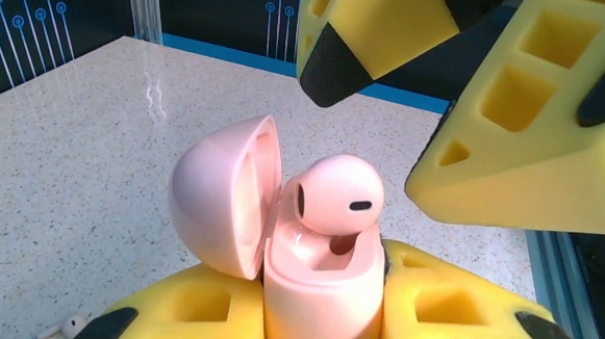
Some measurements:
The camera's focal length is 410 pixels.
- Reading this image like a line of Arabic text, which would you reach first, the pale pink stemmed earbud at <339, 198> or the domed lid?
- The pale pink stemmed earbud.
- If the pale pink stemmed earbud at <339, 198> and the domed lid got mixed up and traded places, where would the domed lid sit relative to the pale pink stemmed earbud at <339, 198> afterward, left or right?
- Right.
